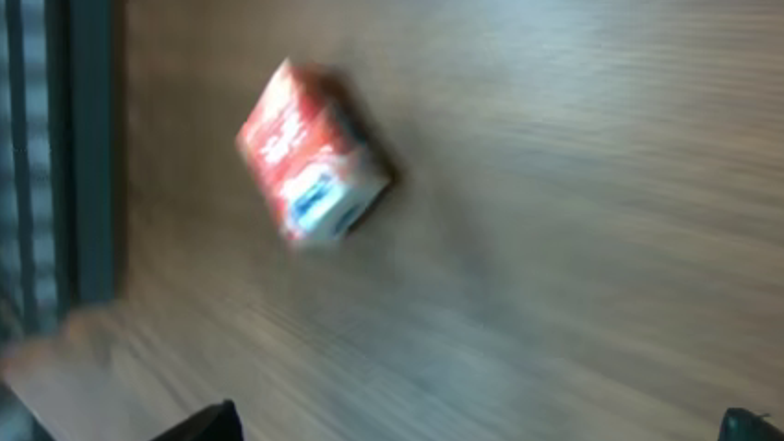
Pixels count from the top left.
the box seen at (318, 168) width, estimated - 6 cm
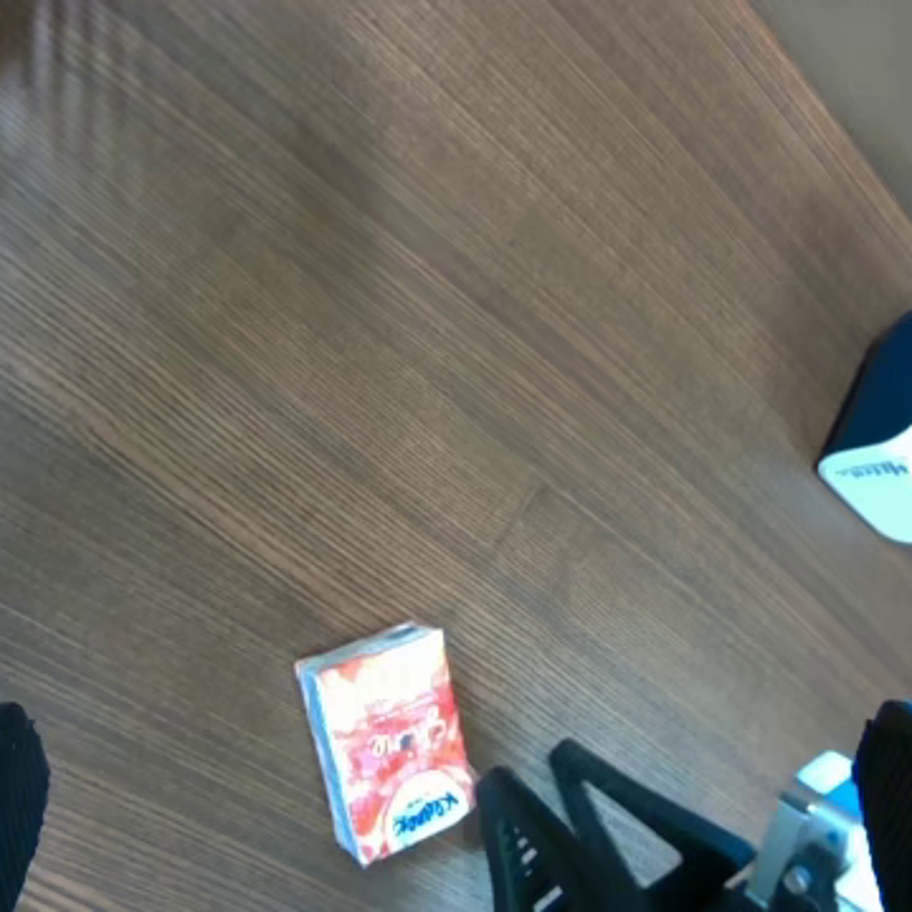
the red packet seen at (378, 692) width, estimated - 5 cm
